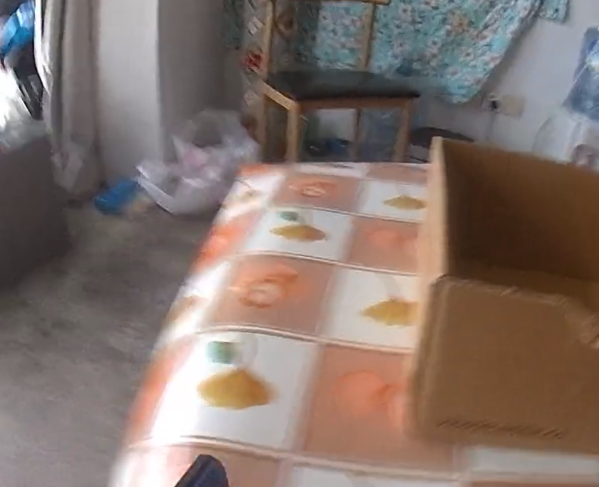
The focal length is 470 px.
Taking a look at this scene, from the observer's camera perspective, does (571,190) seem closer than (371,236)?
Yes

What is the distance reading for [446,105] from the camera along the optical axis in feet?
5.873

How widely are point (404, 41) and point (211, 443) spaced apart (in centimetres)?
180.7

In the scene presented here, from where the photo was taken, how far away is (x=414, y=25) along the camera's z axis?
1.693 m

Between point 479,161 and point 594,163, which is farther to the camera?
point 594,163

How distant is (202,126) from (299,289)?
1.380 meters

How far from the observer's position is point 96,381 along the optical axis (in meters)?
0.872

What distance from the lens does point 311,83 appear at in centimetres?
132.5

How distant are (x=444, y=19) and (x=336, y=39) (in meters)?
0.431

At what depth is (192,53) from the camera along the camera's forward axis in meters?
1.635

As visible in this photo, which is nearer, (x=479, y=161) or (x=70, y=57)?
(x=479, y=161)

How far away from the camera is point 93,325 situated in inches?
40.30

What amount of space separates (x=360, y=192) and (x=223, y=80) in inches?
60.20

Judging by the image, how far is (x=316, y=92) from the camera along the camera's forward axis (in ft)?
4.043

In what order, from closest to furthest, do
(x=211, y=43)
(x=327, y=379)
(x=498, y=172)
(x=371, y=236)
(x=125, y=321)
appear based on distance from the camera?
(x=327, y=379) → (x=498, y=172) → (x=371, y=236) → (x=125, y=321) → (x=211, y=43)

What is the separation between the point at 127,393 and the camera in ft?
2.778

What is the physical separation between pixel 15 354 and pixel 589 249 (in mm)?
1138

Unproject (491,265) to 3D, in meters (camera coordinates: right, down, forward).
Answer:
(0.169, 0.016, 0.390)

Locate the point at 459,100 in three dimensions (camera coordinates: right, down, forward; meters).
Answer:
(0.603, -0.590, 1.734)

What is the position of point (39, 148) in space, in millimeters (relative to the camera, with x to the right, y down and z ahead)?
(-721, -286, 1124)

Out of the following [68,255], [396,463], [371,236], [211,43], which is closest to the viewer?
[396,463]

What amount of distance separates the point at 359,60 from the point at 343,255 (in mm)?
1531

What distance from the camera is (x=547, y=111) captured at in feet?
5.469
